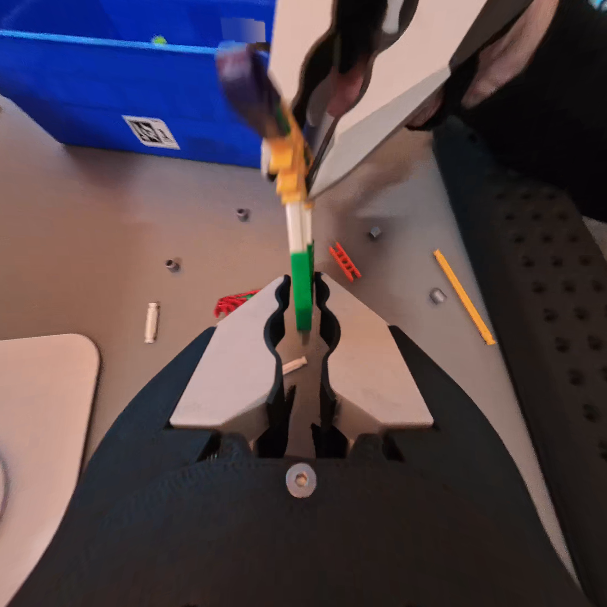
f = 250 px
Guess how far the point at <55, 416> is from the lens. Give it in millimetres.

184 mm

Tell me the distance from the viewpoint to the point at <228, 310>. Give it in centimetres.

20.7 cm

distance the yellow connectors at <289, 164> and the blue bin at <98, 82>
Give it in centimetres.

24.8 cm

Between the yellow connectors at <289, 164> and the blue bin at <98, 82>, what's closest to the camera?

the yellow connectors

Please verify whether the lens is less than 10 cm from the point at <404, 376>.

yes

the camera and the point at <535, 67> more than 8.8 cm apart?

yes

